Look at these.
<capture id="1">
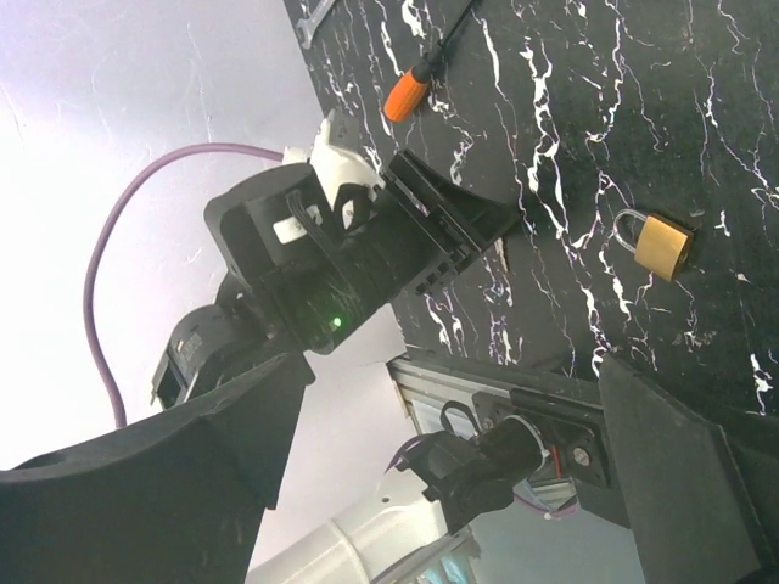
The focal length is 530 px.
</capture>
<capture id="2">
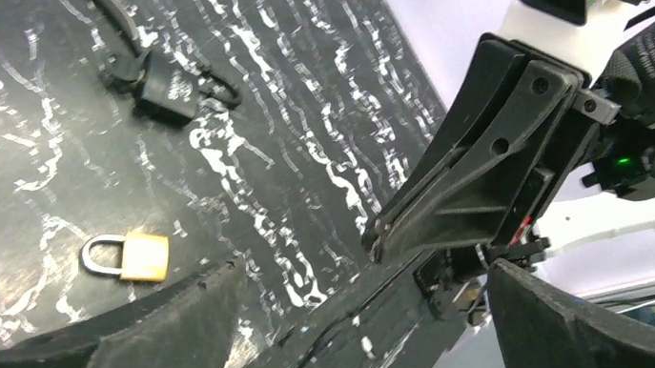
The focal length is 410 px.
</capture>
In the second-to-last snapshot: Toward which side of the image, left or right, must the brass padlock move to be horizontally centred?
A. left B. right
A
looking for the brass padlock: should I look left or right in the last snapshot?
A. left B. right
A
